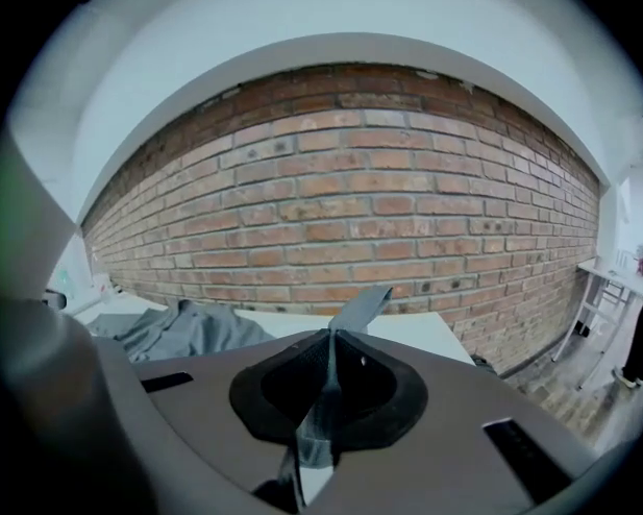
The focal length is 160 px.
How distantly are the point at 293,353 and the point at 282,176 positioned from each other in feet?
1.363

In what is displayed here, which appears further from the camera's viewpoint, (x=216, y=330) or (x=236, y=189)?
(x=236, y=189)

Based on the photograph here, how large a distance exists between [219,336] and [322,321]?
0.237m

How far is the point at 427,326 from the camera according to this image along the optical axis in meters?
0.287

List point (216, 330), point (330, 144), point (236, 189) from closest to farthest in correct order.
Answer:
point (216, 330) < point (330, 144) < point (236, 189)

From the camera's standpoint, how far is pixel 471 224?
1.113ft

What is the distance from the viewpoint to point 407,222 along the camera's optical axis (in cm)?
37.0

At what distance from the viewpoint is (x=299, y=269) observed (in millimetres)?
441

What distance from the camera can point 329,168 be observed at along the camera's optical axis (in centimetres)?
36.4

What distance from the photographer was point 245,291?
486mm

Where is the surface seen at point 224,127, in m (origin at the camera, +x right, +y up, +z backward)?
(-0.305, 0.396, -0.364)

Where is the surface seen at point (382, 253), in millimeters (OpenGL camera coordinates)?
(163, 10, -398)

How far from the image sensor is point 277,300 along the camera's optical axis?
0.476m

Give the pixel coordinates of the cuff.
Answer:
(359, 307)

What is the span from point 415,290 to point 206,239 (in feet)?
2.206

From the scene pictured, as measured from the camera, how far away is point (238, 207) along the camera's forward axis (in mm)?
421

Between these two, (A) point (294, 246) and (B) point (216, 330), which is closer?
(B) point (216, 330)
